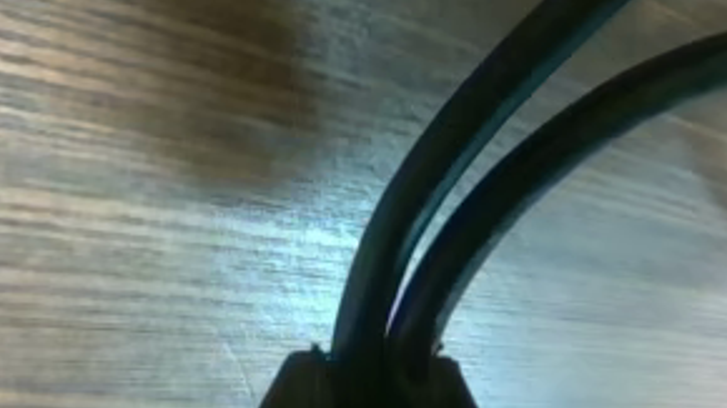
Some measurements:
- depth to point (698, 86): 8.5 cm
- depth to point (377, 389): 8.8 cm
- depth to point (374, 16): 9.5 cm
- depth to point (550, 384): 16.8 cm
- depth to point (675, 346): 17.7 cm
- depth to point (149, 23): 8.6 cm
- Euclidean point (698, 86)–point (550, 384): 9.6 cm
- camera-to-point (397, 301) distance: 8.7 cm
